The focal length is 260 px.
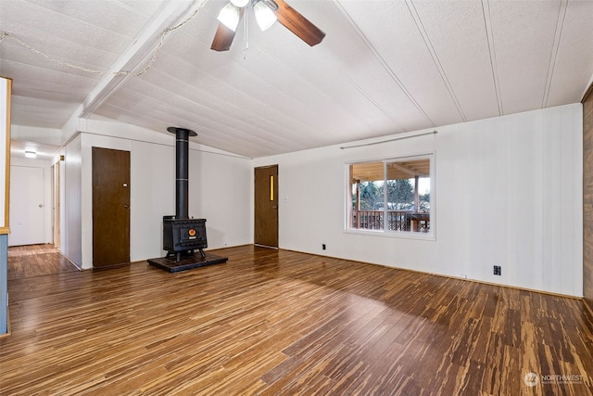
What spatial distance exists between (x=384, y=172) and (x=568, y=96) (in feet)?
7.90

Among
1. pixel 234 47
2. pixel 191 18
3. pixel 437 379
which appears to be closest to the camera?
pixel 437 379

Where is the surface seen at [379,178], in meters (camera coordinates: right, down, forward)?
(1.57, -0.37, 4.95)

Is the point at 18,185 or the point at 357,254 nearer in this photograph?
the point at 357,254

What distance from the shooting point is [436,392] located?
1.58 m

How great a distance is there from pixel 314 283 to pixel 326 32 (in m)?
2.97

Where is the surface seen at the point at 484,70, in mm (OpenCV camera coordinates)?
(1790, -1211, 2492)

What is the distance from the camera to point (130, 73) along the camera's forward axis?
114 inches

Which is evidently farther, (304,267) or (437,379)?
(304,267)

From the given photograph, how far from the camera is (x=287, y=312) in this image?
8.81ft

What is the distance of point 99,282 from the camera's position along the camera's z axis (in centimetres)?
367

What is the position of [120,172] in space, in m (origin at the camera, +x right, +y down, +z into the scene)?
(-3.19, -0.46, 4.75)

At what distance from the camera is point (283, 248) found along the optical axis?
629cm

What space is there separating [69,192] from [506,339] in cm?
695

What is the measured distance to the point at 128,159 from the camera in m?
4.83

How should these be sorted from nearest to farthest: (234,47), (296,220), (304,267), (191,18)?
(191,18)
(234,47)
(304,267)
(296,220)

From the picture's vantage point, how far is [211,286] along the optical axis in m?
3.52

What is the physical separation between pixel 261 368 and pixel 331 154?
429cm

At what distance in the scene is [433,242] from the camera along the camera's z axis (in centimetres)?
411

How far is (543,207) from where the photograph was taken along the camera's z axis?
10.7ft

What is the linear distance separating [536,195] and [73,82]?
6022 mm

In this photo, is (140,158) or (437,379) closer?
(437,379)

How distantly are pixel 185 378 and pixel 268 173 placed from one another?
207 inches
